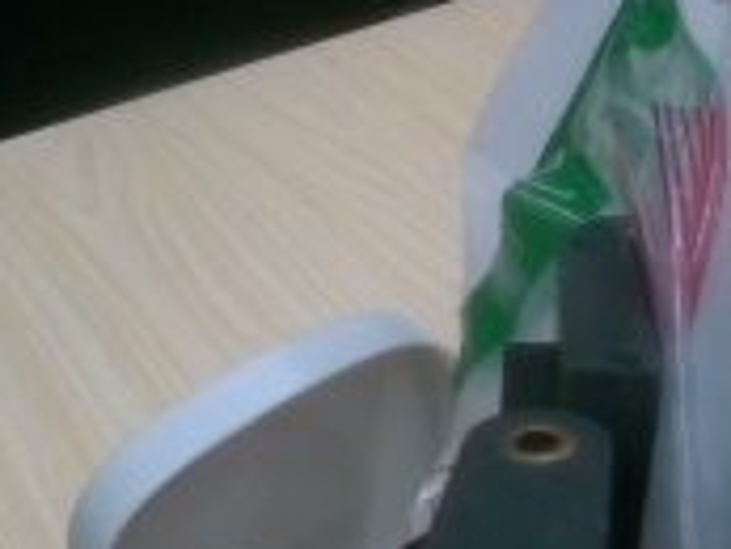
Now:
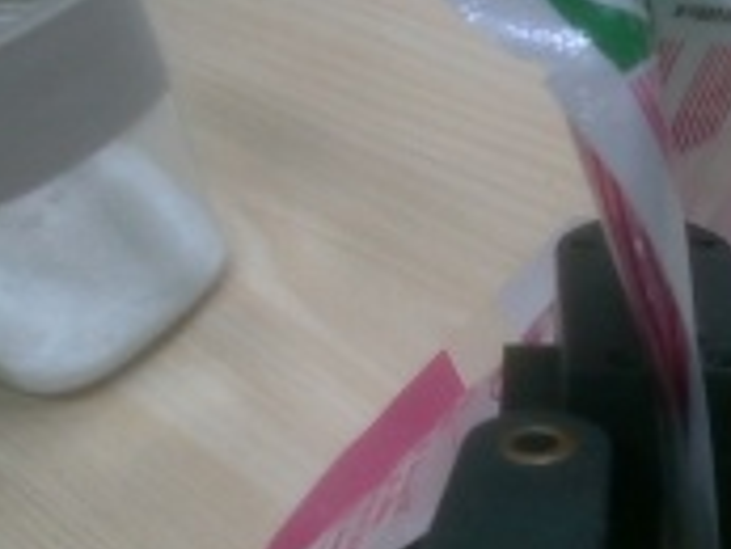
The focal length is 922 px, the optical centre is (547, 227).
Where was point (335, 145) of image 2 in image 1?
out of view
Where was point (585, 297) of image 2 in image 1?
on the gripper
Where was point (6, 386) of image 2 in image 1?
out of view
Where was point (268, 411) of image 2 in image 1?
out of view
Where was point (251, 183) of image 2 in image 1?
out of view
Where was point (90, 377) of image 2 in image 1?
out of view
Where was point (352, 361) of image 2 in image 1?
out of view
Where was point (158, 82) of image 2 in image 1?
out of view
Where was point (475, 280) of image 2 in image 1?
out of view
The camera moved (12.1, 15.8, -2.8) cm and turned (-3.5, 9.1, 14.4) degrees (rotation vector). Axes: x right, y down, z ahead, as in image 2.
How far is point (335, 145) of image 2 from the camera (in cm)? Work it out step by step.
In image 1: out of view, so can't triangulate
Estimated depth ≈ 32.2 cm
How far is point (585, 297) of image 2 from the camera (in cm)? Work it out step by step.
In image 1: it moves with the camera, so can't triangulate
Estimated depth ≈ 9.1 cm
